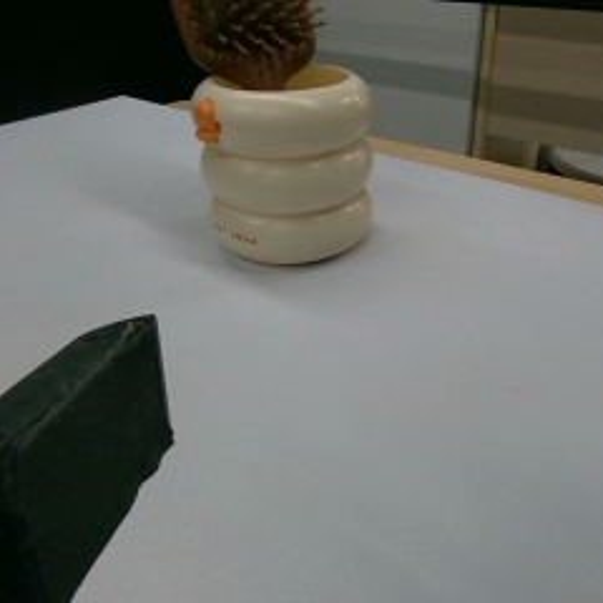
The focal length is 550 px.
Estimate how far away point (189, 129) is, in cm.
55.8
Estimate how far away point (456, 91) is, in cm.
148.0
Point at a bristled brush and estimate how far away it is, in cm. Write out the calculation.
Position in the image: (249, 36)
Opposite edges: (187, 45), (315, 45)
Size in pixels = 315 - 187 = 128 px
Physical size: about 7.2 cm
Depth = focal length * physical size / size in pixels = 550 * 7.2 / 128 = 30.9 cm
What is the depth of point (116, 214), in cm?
38.7
